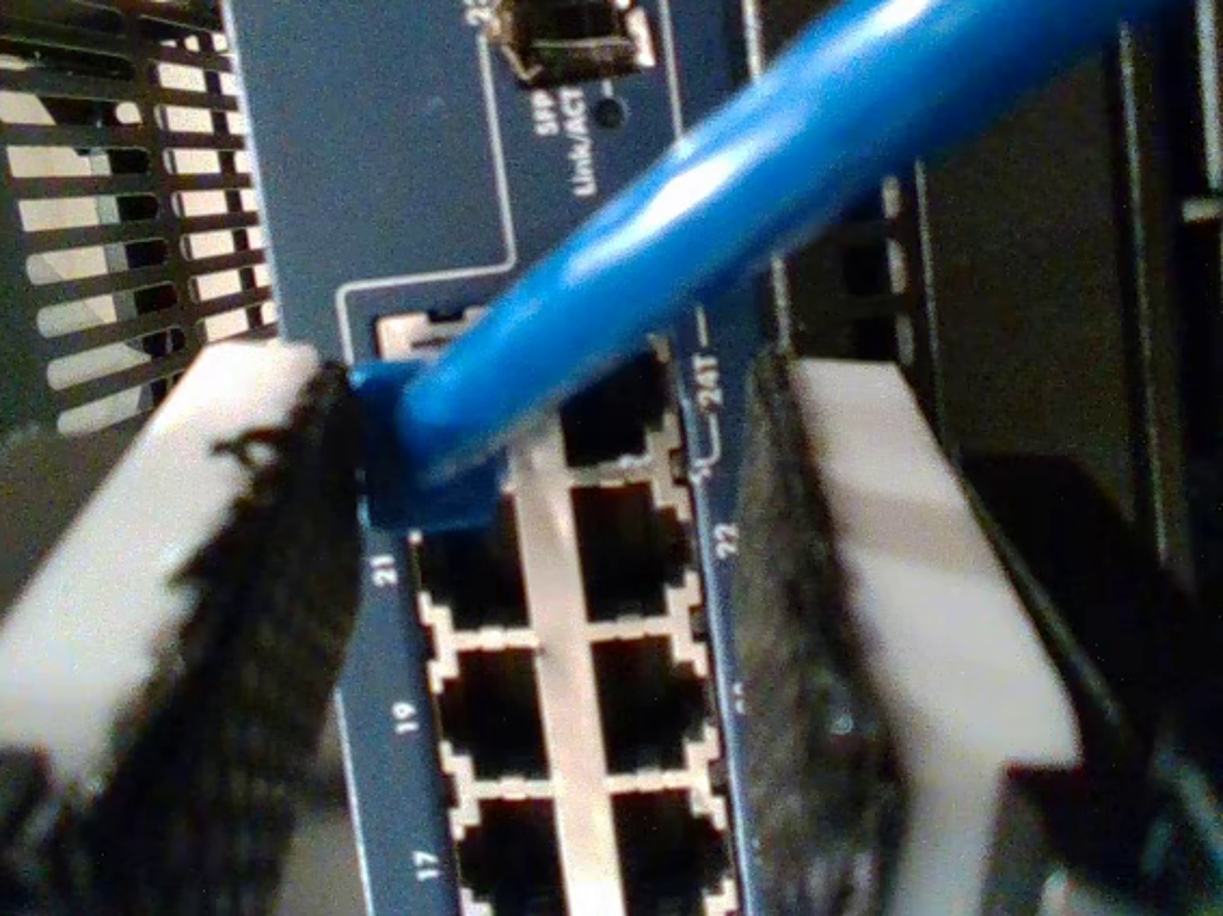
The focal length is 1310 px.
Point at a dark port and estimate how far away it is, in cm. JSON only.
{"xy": [491, 722], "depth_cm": 13.3}
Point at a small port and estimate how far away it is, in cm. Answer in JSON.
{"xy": [649, 698], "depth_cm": 13.2}
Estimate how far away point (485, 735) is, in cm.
13.3
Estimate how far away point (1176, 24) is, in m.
0.099
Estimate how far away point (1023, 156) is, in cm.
10.1
